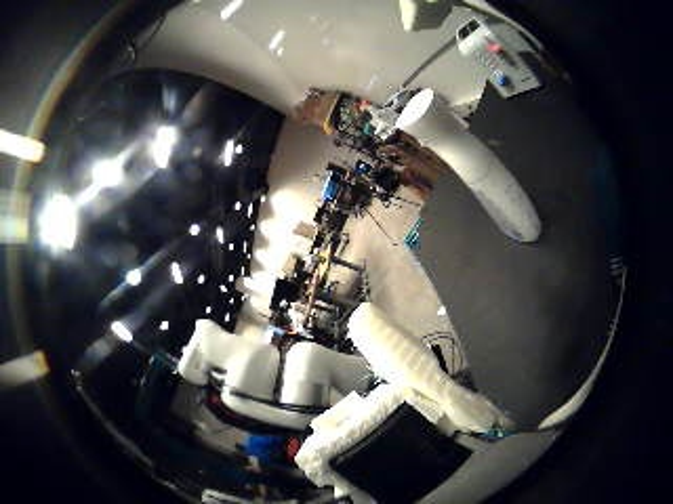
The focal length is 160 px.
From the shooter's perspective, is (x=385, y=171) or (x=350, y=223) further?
(x=350, y=223)

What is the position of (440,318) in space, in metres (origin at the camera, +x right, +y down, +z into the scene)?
(0.788, 0.521, 0.979)

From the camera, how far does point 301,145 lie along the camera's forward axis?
4.949 m

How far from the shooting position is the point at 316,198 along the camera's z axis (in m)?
5.650

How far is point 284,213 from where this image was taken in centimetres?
593.9

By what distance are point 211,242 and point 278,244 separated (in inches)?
114.58

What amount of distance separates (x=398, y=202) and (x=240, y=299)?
7163 millimetres

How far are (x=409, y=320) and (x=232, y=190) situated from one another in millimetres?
5081

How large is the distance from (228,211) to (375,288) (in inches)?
177.63

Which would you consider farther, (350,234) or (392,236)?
(350,234)

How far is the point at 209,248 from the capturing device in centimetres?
366.1

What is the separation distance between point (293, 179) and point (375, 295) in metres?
5.097

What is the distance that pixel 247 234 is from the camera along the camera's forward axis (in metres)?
5.808

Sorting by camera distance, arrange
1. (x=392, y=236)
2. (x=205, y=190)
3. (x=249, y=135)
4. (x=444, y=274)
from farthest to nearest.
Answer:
(x=249, y=135) > (x=205, y=190) > (x=392, y=236) > (x=444, y=274)

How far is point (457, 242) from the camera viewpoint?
0.301 m

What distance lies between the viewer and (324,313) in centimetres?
346.6

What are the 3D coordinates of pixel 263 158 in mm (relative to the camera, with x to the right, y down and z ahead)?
(-2513, -3204, 4851)

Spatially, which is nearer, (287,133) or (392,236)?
(392,236)

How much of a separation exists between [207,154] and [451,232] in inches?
168.49

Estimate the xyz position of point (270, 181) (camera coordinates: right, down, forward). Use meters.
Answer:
(-2.476, -2.576, 5.541)

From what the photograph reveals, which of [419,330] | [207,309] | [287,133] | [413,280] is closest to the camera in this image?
[419,330]

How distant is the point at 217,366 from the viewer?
227 millimetres

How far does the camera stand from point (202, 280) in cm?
360.9
